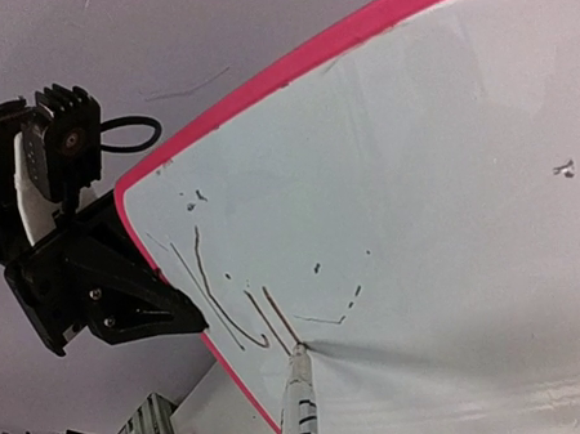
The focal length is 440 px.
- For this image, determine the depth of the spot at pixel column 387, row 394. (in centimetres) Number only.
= 14.5
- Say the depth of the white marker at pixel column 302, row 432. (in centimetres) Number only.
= 10.7
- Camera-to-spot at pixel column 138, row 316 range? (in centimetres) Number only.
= 22.9
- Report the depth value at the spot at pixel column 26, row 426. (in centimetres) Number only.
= 54.8
